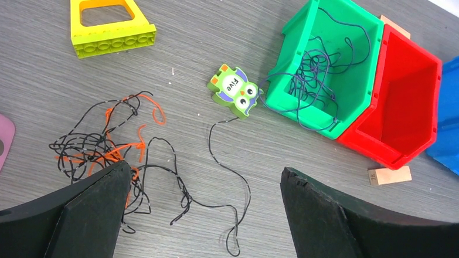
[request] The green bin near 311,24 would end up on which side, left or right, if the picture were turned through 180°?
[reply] left
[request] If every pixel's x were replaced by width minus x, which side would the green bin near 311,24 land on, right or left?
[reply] left
